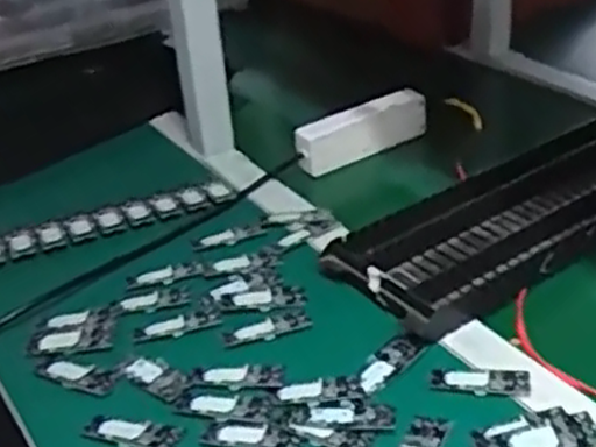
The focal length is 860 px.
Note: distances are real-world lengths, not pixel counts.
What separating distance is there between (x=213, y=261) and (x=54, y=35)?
0.46 metres

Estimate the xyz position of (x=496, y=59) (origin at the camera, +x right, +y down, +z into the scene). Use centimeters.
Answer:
(29.5, -24.3, 125.3)

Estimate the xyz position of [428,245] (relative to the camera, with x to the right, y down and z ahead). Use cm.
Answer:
(12.5, 2.1, 81.6)

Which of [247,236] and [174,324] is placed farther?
[247,236]

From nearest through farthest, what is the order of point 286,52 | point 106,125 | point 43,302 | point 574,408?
point 574,408 → point 43,302 → point 106,125 → point 286,52

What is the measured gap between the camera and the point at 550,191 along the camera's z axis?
88.1 centimetres

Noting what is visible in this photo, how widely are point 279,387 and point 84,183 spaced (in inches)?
15.26

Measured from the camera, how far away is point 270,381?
0.68m

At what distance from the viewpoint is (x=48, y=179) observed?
0.96 meters

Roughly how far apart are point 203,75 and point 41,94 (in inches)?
11.87

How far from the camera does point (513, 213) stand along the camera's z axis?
0.86 meters

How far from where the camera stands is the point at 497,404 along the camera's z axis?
62.7 cm

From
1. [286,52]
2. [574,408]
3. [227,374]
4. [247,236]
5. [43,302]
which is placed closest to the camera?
[574,408]

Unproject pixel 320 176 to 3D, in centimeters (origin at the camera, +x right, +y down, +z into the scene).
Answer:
(2.6, -5.4, 98.8)

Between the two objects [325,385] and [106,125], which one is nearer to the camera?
[325,385]

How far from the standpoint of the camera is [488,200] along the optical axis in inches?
33.58

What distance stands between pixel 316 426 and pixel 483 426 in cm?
12.0

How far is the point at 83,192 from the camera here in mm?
937

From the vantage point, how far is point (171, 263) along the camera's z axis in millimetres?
832

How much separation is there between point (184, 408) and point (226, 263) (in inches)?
7.61

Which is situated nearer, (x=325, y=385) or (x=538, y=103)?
(x=325, y=385)

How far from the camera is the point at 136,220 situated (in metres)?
0.91

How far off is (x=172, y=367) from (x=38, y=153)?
0.65 metres
